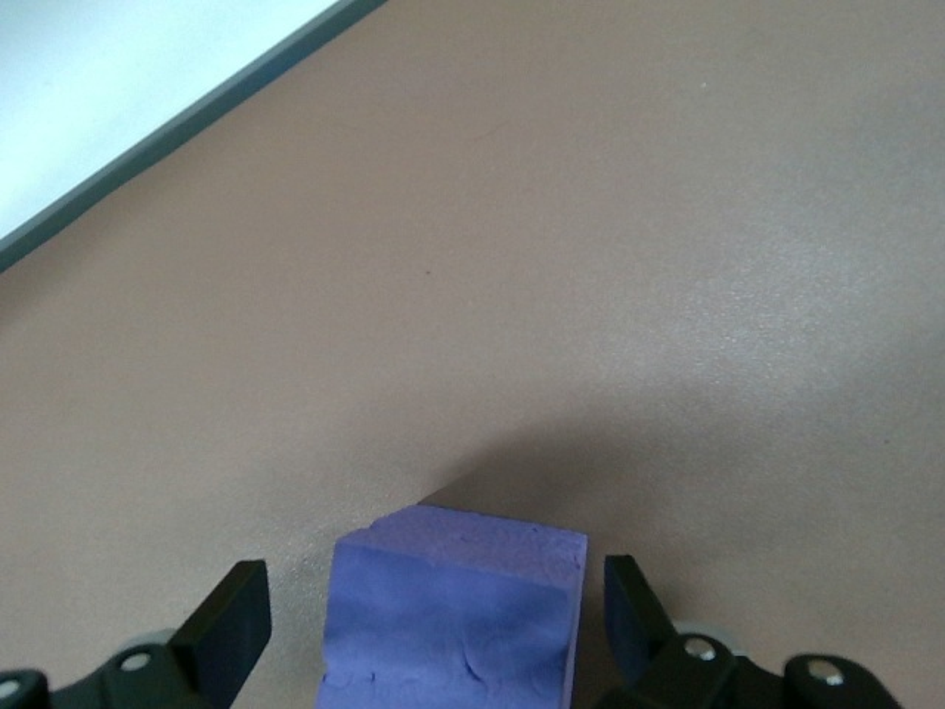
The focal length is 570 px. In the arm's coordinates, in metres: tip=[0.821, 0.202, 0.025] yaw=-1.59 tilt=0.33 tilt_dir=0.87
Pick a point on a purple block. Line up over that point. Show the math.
Purple block: pixel (451, 622)
Spot straight below the gripper: (438, 564)
Gap right in the image ≈ 0.013 m
Gap up in the image ≈ -0.006 m
Image right, in the arm's axes = (cos(yaw), sin(yaw)) = (cos(-1.59), sin(-1.59)) = (-0.019, -1.000)
Image up, in the arm's axes = (-sin(yaw), cos(yaw)) = (1.000, -0.019)
Move = gap right * image right + gap up * image up = 0.013 * (-0.019, -1.000) + (-0.006) * (1.000, -0.019) = (-0.006, -0.013) m
Target = tip + move = (0.821, 0.202) + (-0.006, -0.013) = (0.815, 0.189) m
Length of the move = sqrt((-0.006)^2 + (-0.013)^2) = 0.014 m
Already lined up (within 0.02 m)? 0.014 < 0.02, so yes
